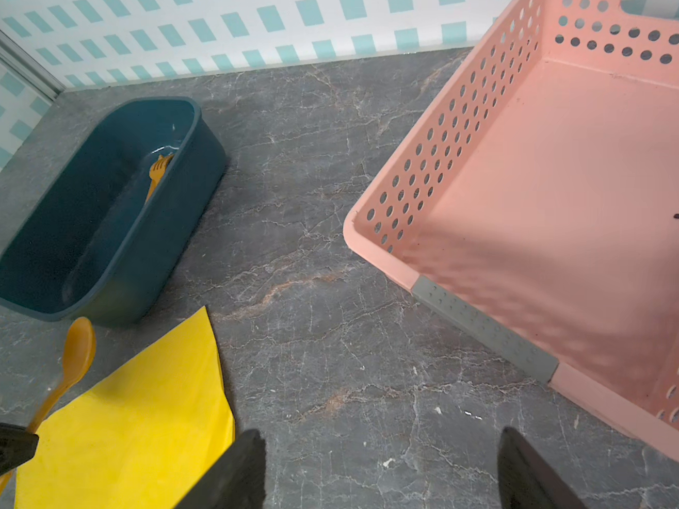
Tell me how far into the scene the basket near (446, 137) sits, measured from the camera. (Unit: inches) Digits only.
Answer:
10.5
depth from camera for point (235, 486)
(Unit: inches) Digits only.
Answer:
3.2
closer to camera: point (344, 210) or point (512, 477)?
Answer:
point (512, 477)
